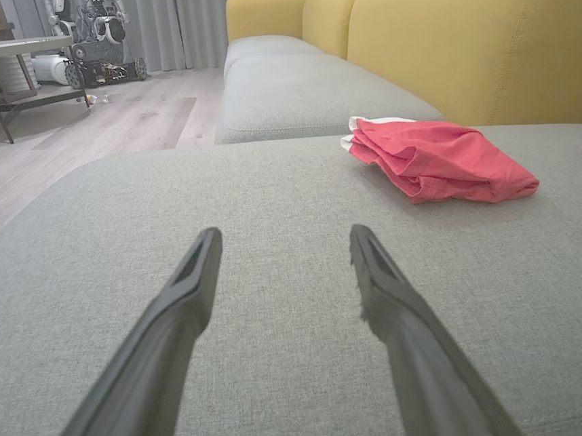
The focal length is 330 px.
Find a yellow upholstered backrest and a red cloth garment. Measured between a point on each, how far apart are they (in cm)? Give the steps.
Yellow upholstered backrest: at (492, 32), depth ≈ 68.9 cm
Red cloth garment: at (438, 160), depth ≈ 31.4 cm
Difference across the image ≈ 44.4 cm
Depth difference = 68.9 − 31.4 = 37.5 cm
Total distance = √(difference across the image² + depth difference²) = √(44.4² + 37.5²) = 58.1 cm
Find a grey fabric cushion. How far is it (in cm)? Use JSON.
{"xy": [562, 275], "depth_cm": 26.9}
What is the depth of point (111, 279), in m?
0.280
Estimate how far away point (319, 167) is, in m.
0.433
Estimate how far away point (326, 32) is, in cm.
191.9
